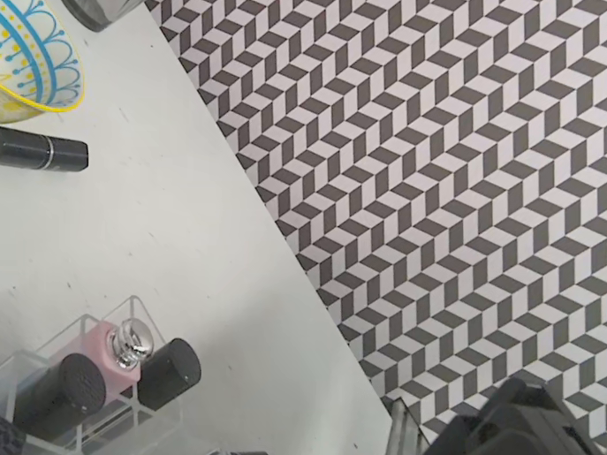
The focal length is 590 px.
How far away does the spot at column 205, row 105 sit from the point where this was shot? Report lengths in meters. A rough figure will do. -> Estimated at 0.77 m.
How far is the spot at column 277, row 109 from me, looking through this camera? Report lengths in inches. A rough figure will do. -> Maybe 30 in.
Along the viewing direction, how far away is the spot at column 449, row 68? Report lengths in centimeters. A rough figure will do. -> The camera is 71 cm from the spot at column 449, row 68.
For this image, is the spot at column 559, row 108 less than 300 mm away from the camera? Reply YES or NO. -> NO
